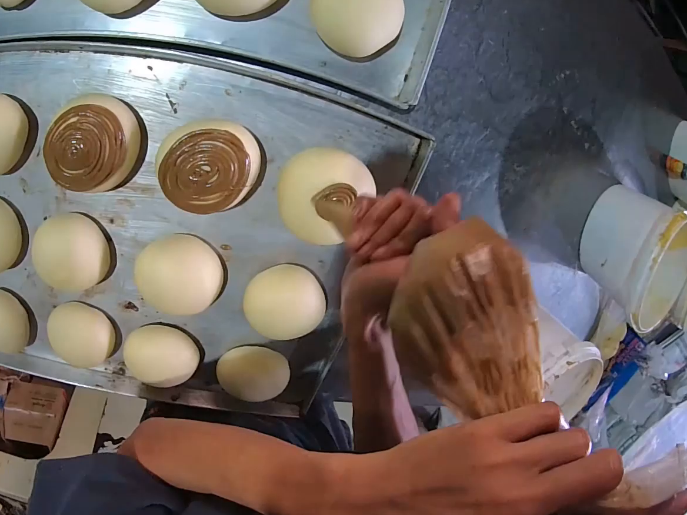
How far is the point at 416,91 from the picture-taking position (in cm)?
34.0

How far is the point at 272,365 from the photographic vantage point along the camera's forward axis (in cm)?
43.7

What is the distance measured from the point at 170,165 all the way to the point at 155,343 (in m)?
0.225

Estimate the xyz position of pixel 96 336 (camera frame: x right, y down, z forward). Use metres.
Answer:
(-0.305, 0.092, 0.363)

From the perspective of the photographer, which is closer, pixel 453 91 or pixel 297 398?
pixel 453 91

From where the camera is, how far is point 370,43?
30.8cm

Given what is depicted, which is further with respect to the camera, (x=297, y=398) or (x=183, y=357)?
(x=297, y=398)

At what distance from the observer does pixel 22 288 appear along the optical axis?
1.052ft

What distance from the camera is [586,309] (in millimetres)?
639

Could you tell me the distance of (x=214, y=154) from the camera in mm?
294

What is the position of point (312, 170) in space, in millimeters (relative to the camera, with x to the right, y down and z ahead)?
(-28, -83, 340)

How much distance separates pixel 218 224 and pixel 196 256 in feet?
0.144

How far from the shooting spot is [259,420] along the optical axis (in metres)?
0.459

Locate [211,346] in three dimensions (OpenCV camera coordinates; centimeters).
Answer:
(-17.6, 11.9, 45.1)

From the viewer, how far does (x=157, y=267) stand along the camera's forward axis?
340mm

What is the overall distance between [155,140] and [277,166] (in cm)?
13.0

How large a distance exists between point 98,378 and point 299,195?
1.264ft

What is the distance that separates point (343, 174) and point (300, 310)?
160 millimetres

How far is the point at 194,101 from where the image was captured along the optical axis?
0.312 m

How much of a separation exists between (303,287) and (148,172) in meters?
0.210
